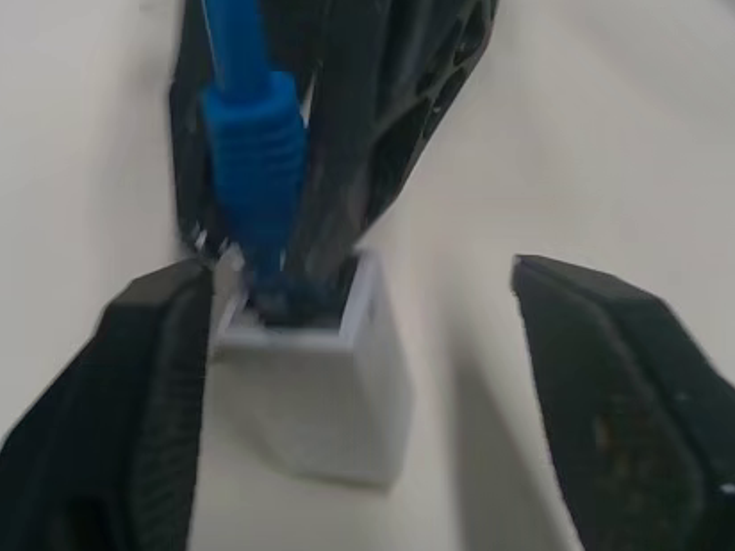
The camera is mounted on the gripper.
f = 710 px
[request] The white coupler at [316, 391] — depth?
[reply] About 3.8 in.
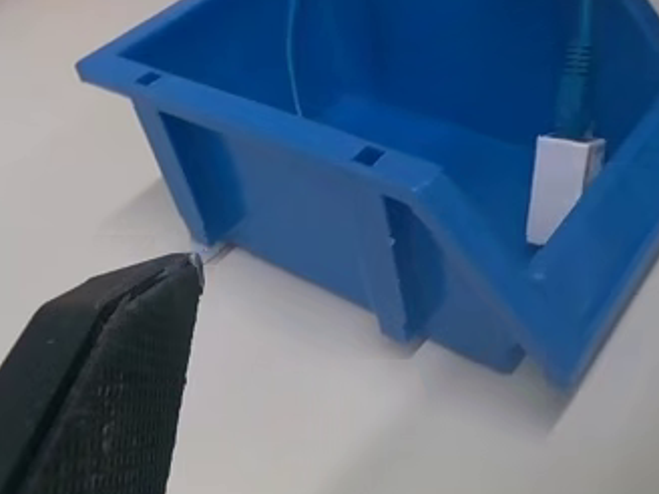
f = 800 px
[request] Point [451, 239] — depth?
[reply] About 8.0 in.
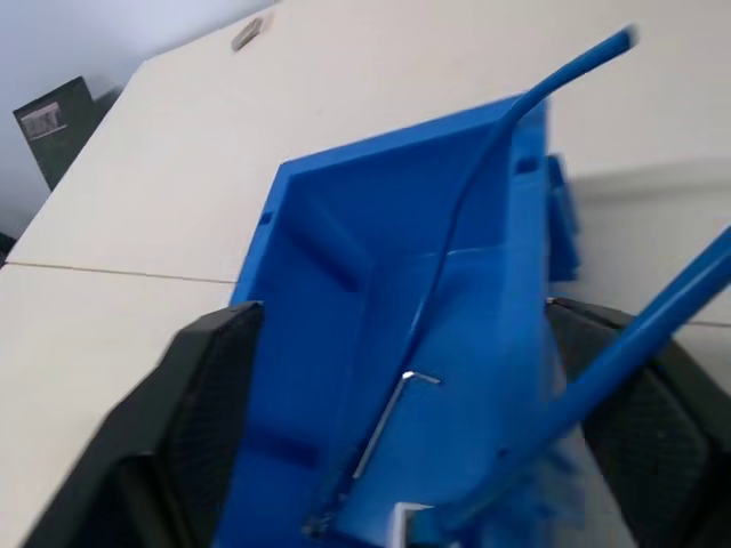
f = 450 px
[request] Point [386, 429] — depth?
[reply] About 8.0 in.
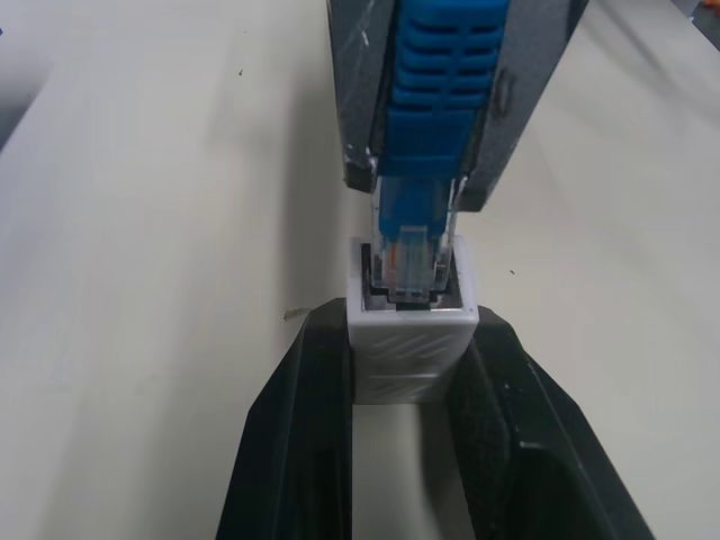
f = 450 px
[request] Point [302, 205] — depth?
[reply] About 5.1 in.
